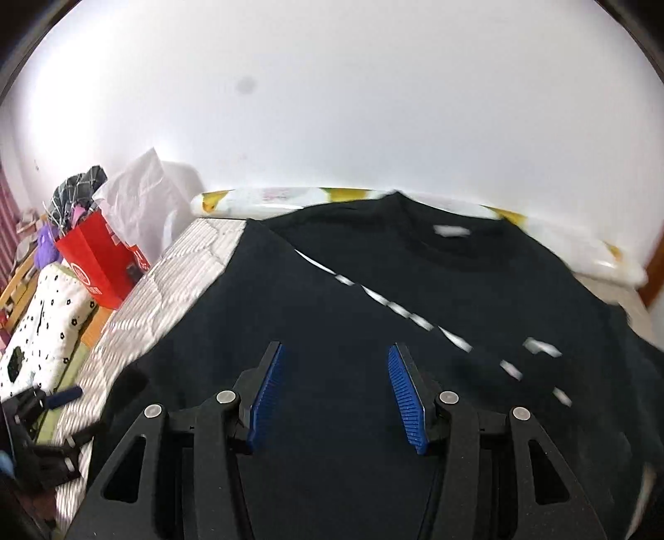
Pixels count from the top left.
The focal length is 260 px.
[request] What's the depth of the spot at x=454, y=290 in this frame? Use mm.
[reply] Approx. 256 mm.
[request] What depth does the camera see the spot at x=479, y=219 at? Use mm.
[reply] Approx. 295 mm.
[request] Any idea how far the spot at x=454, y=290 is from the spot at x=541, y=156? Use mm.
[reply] Approx. 271 mm.
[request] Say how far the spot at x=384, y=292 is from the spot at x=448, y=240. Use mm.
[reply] Approx. 115 mm.
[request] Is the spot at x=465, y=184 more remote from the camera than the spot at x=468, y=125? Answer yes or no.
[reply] Yes.
